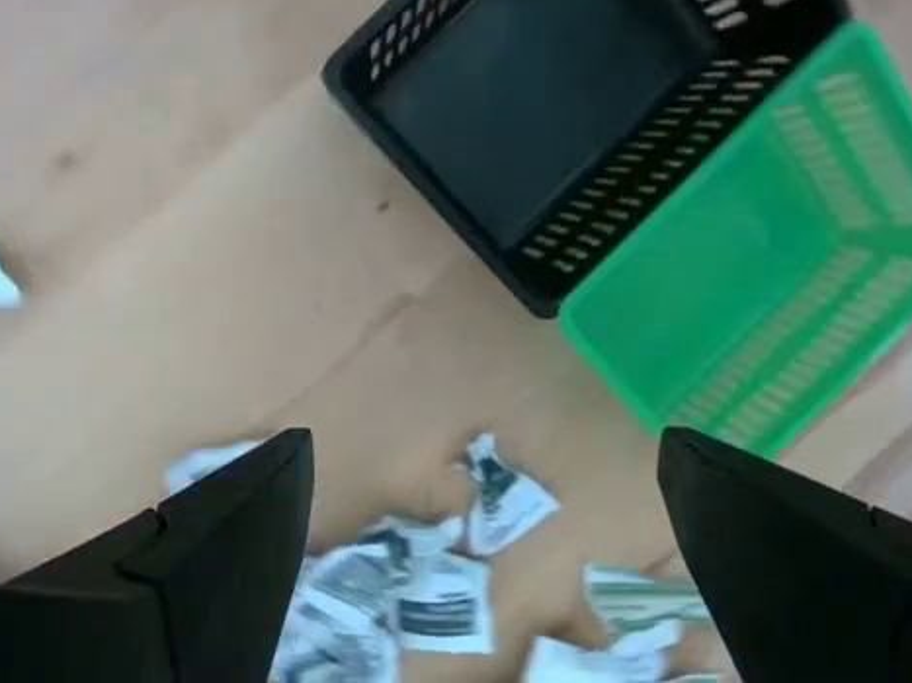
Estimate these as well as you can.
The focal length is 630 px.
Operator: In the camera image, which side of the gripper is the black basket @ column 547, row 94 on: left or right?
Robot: right
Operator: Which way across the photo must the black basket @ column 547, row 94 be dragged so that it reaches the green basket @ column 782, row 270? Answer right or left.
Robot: right
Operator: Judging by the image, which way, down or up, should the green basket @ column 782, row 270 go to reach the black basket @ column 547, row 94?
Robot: up
